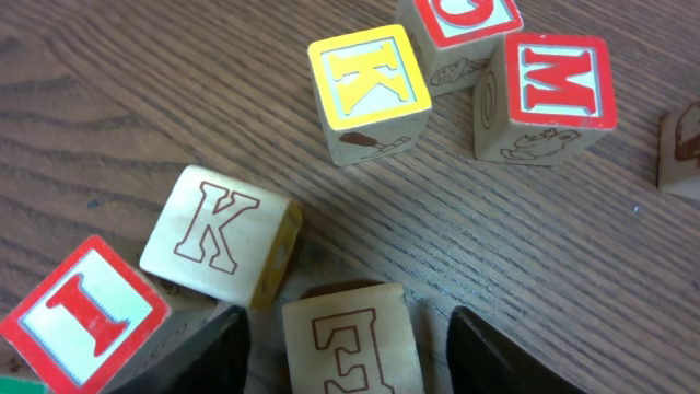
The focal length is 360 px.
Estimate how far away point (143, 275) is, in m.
0.09
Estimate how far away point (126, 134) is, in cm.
12.9
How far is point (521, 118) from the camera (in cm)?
9.8
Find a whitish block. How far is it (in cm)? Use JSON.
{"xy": [222, 240], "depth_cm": 8.8}
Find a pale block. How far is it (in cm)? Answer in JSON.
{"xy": [348, 332], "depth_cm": 8.3}
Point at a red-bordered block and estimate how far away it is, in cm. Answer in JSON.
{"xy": [89, 316], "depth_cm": 8.3}
